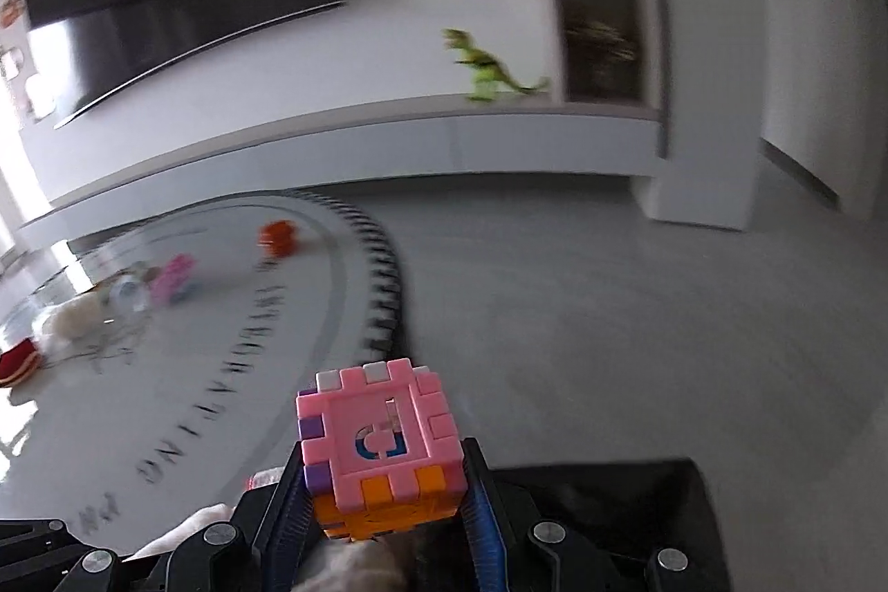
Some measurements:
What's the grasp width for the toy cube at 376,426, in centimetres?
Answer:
about 4 cm
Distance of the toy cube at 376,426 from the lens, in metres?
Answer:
about 0.11 m
